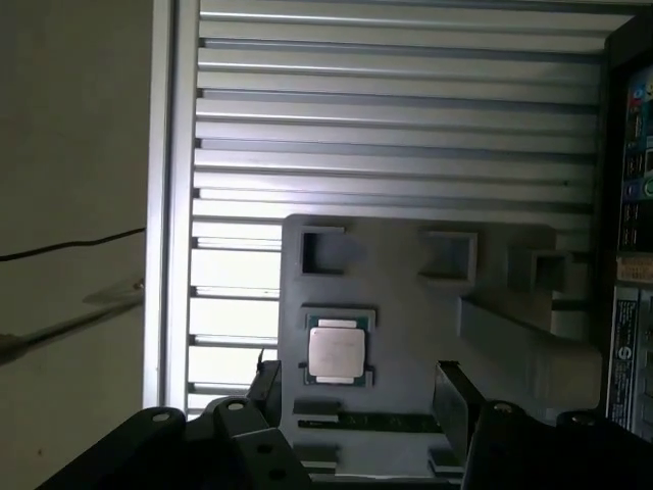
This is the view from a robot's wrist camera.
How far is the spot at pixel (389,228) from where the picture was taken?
0.317 meters
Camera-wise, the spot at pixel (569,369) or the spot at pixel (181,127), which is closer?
the spot at pixel (569,369)
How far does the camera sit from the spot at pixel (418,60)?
0.318 meters
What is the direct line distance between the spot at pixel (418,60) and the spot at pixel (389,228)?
0.135 meters
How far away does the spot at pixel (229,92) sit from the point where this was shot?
0.319 meters
